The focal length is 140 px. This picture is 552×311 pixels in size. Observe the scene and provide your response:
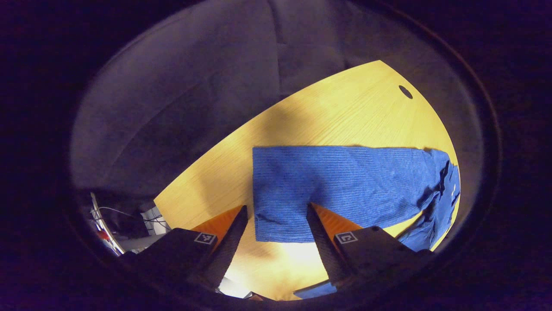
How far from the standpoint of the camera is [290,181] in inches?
6.43

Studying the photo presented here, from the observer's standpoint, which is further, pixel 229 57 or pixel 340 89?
pixel 229 57

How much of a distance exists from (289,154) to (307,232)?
114mm

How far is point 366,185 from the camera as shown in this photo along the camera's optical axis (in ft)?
0.52

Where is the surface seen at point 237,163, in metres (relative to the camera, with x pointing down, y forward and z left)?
(0.007, 0.171, 0.050)

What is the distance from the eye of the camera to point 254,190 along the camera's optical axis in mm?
160

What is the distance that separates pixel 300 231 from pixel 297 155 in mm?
108

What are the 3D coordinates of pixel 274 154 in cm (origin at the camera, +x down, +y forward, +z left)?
(-0.5, 17.3, 0.2)

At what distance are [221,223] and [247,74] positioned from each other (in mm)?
532

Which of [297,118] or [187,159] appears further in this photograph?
[187,159]

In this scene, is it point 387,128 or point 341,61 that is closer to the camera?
point 387,128

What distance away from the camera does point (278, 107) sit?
0.19m

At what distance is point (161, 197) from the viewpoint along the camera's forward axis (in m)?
0.15

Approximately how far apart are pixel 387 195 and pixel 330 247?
15.5cm

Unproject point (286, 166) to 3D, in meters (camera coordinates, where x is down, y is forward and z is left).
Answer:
(0.012, 0.169, -0.013)

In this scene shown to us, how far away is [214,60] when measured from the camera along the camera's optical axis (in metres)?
0.29

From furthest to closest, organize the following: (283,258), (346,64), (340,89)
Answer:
(346,64), (340,89), (283,258)

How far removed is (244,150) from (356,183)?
15.7 centimetres

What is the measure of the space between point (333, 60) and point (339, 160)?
648mm

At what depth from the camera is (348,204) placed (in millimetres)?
151

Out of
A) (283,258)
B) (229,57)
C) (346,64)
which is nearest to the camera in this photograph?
(283,258)

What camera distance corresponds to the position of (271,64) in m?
0.43

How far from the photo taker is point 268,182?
163 millimetres
